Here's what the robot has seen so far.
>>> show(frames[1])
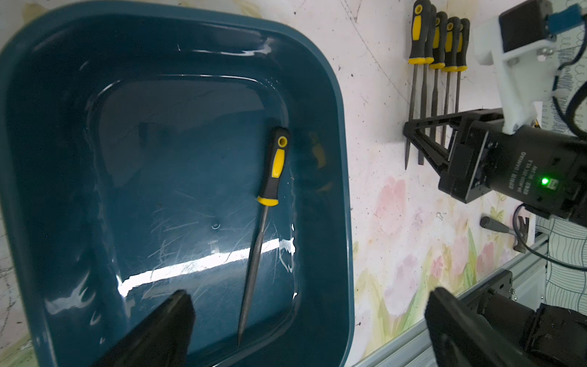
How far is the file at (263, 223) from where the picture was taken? 8 inches
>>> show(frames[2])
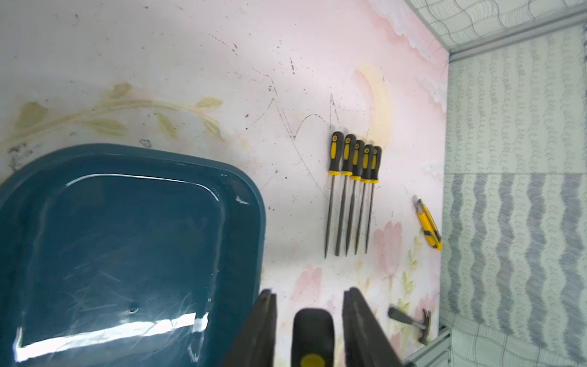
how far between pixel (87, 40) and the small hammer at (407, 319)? 25 inches
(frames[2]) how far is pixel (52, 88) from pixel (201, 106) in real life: 4 inches
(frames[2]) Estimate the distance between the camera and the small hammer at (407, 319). 20 inches
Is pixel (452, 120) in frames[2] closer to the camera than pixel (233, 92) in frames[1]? No
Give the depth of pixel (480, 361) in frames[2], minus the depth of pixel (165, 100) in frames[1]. 17 inches
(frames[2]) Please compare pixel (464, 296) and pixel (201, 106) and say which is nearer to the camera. Pixel (201, 106)
